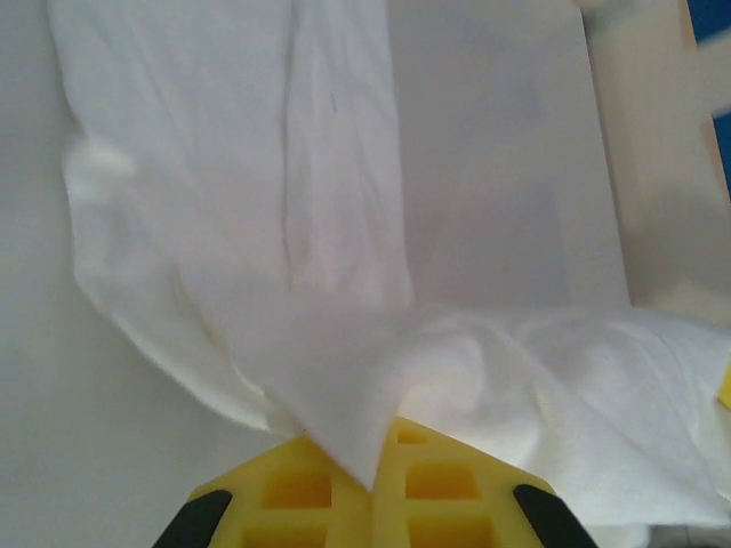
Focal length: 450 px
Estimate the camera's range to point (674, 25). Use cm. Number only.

67.9

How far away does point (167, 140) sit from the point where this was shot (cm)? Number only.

25.4

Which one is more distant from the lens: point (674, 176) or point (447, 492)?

point (674, 176)

